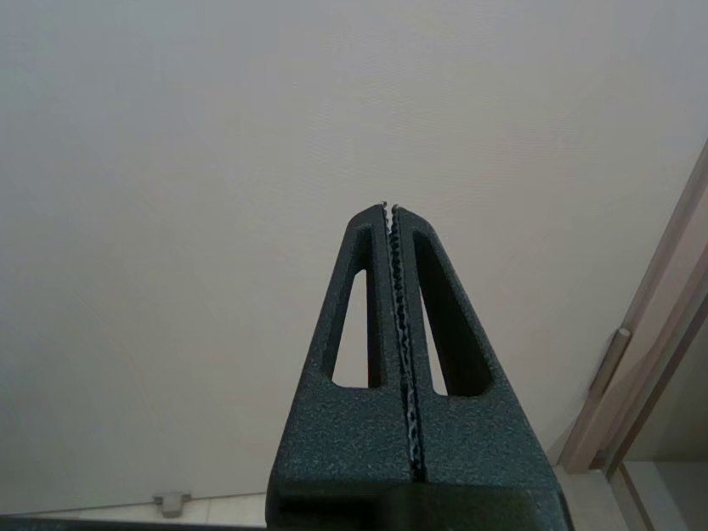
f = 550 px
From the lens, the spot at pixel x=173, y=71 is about 43.9 centimeters away.
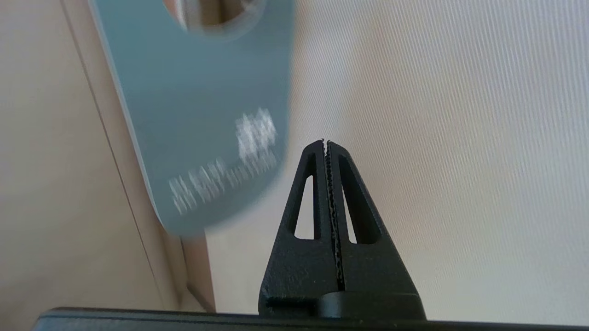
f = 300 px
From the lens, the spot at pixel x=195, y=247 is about 75.8 centimeters away.
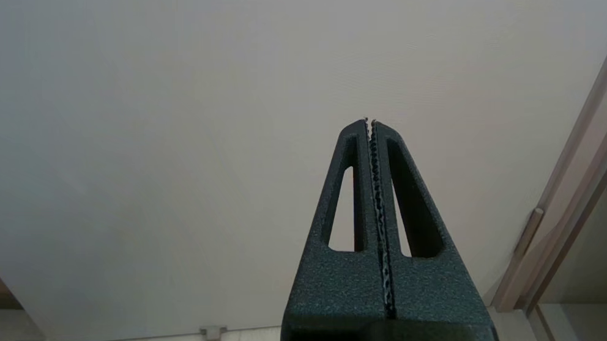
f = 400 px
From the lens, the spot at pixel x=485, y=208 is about 66.7 centimeters away.
